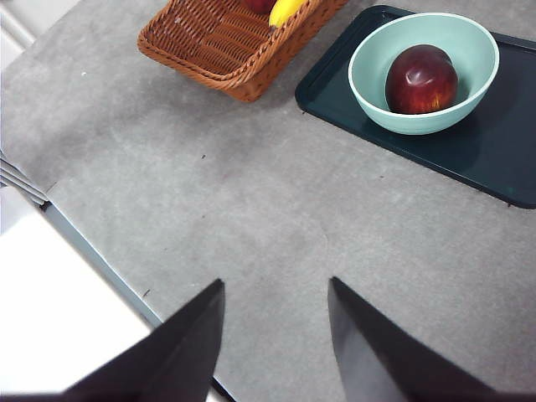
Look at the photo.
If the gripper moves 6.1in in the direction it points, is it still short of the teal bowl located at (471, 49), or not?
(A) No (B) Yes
B

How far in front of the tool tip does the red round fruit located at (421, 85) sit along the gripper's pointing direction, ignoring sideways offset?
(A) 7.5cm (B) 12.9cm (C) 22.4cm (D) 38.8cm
C

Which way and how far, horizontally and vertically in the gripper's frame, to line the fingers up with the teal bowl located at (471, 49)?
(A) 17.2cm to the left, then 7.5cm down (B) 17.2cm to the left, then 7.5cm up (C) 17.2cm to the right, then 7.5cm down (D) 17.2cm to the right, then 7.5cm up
D

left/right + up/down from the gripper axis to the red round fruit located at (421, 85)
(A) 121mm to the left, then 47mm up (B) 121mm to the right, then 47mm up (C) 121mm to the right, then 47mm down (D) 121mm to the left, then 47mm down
B

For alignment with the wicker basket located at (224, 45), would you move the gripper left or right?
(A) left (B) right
A

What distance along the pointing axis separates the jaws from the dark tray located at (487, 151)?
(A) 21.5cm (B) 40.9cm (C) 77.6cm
A

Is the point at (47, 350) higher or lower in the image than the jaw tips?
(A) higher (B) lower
B

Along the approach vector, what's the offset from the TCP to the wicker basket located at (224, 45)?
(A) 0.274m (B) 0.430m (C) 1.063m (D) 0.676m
B

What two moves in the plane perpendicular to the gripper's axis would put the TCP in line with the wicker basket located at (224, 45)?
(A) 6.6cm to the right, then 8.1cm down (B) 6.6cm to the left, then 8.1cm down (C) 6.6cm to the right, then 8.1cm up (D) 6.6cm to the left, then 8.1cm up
D

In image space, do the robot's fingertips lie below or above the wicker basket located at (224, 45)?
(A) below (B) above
A

